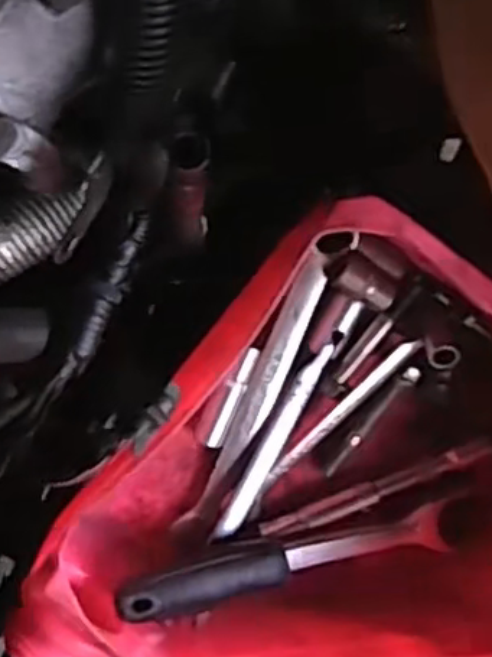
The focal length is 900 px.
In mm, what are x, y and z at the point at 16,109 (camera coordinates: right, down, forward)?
(-69, -66, 262)

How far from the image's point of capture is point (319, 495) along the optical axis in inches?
19.39

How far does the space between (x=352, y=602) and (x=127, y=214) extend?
0.245 meters

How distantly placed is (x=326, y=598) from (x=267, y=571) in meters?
0.055

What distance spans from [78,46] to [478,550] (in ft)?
1.177

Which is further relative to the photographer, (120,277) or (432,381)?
(432,381)

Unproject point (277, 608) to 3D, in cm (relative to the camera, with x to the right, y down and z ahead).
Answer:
(1.5, 14.8, 49.7)

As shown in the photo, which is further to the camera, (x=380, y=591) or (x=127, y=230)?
(x=380, y=591)

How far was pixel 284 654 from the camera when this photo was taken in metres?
0.448

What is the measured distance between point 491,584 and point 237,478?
0.142m

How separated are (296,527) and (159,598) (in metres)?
0.081

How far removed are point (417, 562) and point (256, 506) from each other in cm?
9.6

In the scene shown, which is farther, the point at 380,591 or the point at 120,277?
the point at 380,591

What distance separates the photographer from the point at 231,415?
481 mm

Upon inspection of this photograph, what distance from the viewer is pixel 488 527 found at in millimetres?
516

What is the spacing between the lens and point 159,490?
495 millimetres

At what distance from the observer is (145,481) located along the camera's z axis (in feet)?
1.619

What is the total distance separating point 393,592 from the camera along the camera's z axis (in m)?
0.506

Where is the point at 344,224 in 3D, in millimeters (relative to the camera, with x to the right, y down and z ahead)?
(41, -44, 388)

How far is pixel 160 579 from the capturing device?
45.9cm

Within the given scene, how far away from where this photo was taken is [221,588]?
1.511 ft
